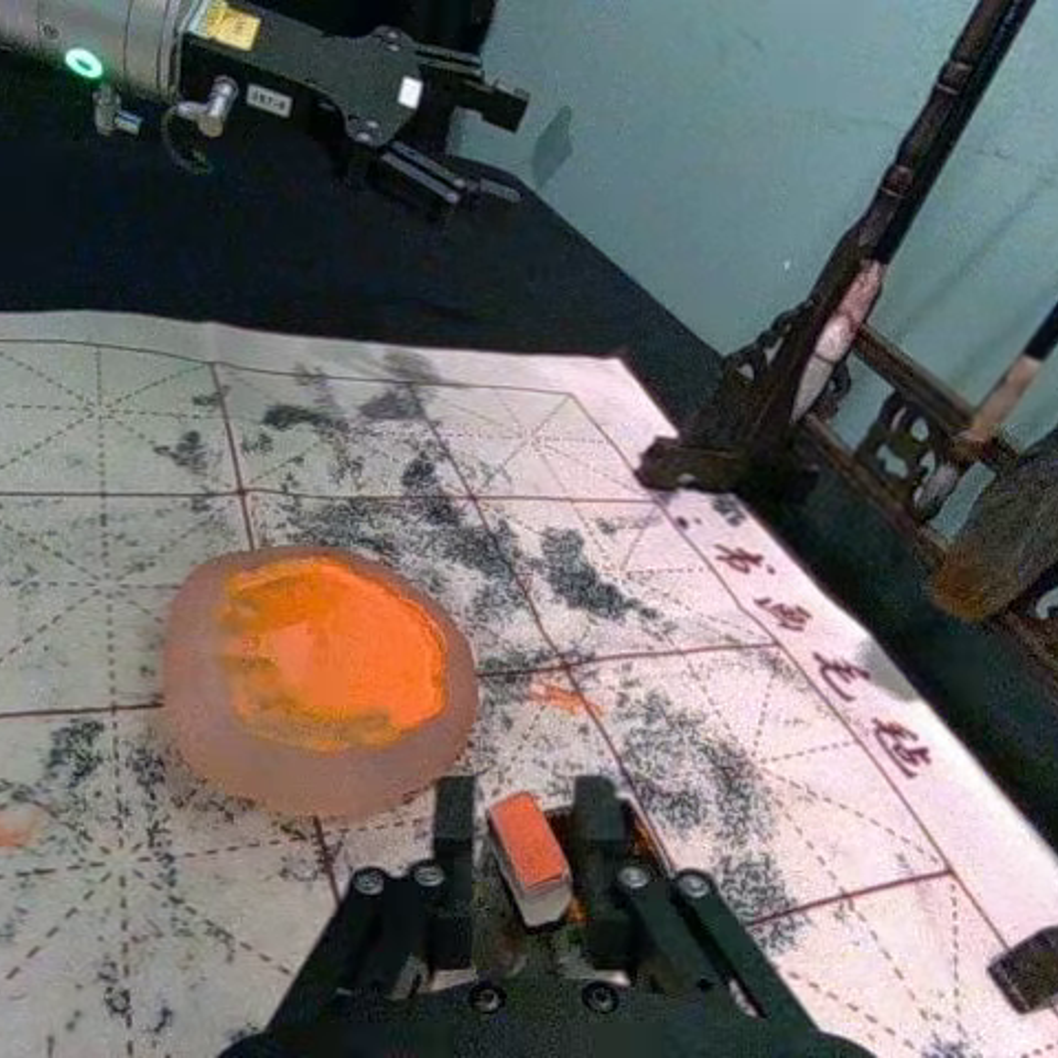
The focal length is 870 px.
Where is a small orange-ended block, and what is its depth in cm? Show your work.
Position in the image: (530, 858)
Opposite edges: (501, 872), (560, 846)
Apparent span = √((560 − 501)² + (872 − 846)²) = 64 px
True span ≈ 1.1 cm
Depth = focal length × true span ÷ apparent span = 870 × 1.1 ÷ 64 = 15.0 cm
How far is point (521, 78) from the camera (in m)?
0.86
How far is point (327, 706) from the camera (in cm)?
24.5
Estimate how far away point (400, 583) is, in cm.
29.6
